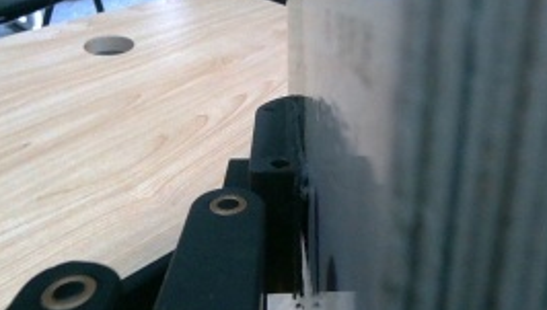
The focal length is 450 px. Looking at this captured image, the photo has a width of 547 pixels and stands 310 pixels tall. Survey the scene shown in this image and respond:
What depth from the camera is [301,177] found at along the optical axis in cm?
10.2

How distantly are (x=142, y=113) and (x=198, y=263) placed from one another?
31.6cm

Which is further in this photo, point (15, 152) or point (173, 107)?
point (173, 107)

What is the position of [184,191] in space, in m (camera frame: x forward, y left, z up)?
(0.297, 0.058, -0.024)

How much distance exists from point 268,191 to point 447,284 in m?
0.05

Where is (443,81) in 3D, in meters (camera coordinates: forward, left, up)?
(0.043, -0.017, 0.007)

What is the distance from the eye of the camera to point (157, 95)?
1.276 feet

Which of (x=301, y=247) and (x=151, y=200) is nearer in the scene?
(x=301, y=247)

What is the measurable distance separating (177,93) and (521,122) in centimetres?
37.2

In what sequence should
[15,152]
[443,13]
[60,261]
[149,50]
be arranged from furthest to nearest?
[149,50] > [15,152] > [60,261] > [443,13]

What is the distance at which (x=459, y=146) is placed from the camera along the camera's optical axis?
1.76 inches

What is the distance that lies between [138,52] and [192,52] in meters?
0.05

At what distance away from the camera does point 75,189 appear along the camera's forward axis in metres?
0.29

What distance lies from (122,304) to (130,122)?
0.997ft

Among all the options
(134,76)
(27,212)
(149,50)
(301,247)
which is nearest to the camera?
(301,247)

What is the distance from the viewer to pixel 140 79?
1.347ft

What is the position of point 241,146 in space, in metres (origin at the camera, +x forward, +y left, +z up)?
(0.341, 0.024, 0.007)

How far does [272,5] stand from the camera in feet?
1.97

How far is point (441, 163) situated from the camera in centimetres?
4.5

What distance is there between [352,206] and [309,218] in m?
0.04

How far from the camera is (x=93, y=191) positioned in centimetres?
29.0

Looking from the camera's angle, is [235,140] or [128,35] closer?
[235,140]

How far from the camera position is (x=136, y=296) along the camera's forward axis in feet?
0.24
